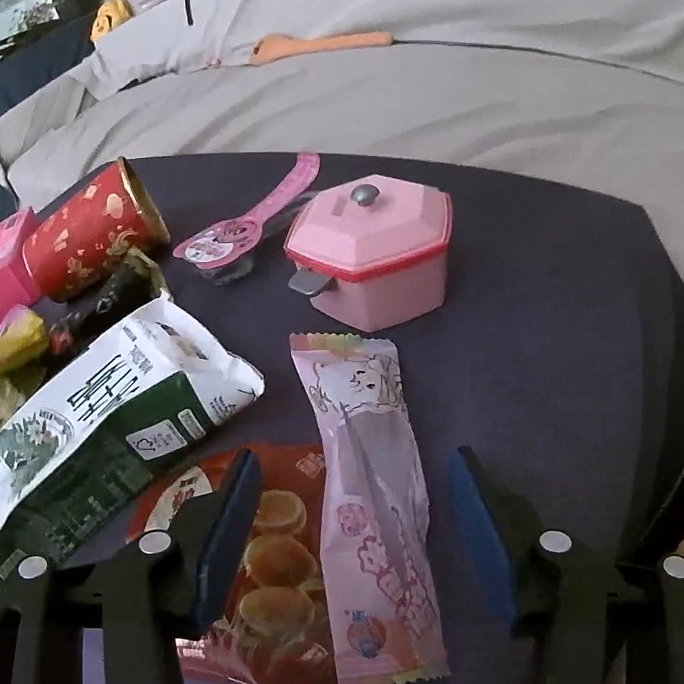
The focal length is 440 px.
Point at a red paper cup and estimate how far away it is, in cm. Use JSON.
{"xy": [76, 247], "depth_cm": 20.7}
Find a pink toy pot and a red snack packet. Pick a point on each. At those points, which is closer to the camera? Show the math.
Pink toy pot: pixel (365, 247), depth: about 14.9 cm
Red snack packet: pixel (272, 637), depth: about 8.7 cm
Compare the depths: 8.7 < 14.9
Closer: red snack packet
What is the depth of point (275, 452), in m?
0.123
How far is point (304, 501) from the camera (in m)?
0.111
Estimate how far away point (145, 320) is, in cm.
16.1
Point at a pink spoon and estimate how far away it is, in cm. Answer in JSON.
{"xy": [225, 240], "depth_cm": 21.0}
